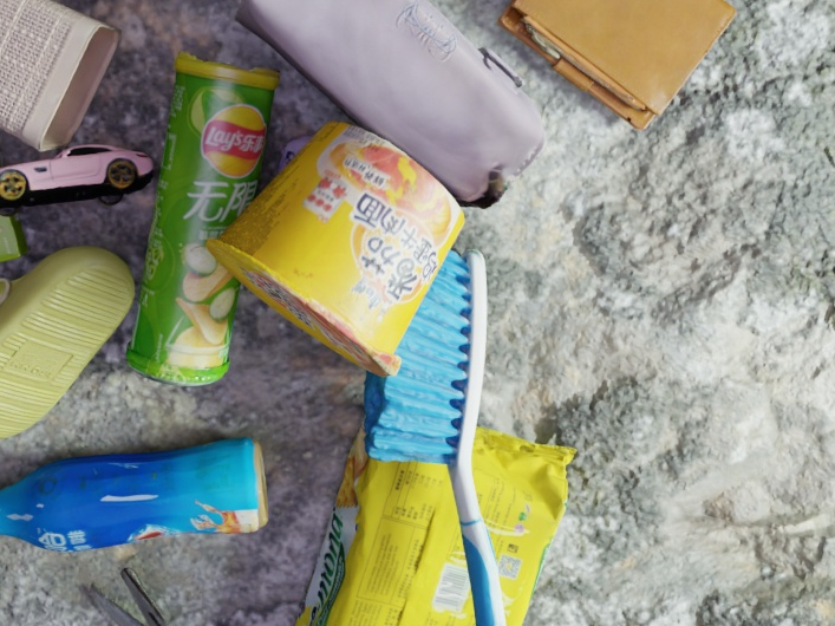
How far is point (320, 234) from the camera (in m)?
0.618
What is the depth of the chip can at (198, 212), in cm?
73.4
